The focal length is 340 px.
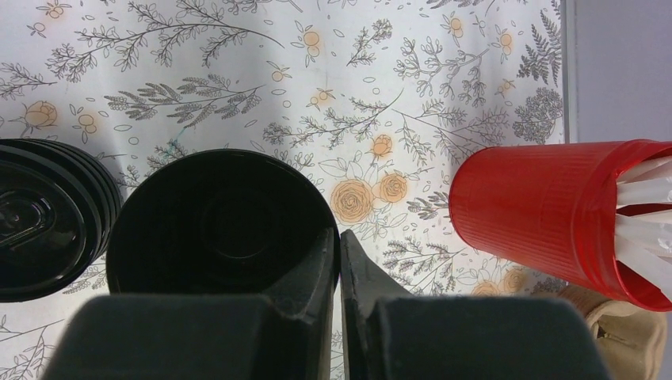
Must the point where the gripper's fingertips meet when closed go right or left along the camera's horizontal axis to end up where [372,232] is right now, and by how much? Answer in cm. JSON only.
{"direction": "right", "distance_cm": 3.1}

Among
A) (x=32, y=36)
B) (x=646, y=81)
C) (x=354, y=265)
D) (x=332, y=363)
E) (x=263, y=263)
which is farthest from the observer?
(x=646, y=81)

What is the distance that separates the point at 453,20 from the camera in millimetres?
316

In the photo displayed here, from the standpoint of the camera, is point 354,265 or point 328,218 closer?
point 354,265

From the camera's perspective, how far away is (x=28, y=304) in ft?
0.79

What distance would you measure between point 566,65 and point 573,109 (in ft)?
0.16

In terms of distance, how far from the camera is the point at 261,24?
10.54 inches

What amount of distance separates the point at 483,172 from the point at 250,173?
217 mm

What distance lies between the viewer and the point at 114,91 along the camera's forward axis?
0.24 meters

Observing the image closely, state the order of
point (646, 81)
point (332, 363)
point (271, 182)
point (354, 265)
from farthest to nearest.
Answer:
point (646, 81)
point (332, 363)
point (271, 182)
point (354, 265)

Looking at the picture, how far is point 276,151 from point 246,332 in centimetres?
25.6

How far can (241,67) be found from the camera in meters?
0.27

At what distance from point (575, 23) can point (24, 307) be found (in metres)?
0.57

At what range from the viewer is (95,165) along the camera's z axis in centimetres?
21.8

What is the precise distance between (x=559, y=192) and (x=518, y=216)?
36 mm

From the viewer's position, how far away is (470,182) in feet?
1.01

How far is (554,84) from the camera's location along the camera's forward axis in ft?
1.17

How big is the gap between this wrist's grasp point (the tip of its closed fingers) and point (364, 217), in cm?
16.1

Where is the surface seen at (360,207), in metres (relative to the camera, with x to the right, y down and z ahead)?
(0.019, 0.012, 0.306)

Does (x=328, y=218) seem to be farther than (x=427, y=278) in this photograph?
No

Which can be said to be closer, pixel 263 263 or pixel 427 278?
pixel 263 263

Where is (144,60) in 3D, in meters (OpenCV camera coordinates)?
(-0.141, -0.097, 0.247)

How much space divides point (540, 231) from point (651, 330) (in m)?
0.21

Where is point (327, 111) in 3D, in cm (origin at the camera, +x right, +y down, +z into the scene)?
(-1.0, -7.0, 28.9)

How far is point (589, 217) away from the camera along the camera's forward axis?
7.79 inches

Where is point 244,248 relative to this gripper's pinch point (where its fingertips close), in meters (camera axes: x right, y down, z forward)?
(-0.053, 0.012, 0.043)

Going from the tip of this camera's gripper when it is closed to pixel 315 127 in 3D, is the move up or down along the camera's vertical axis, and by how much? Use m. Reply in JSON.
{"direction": "up", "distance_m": 0.074}
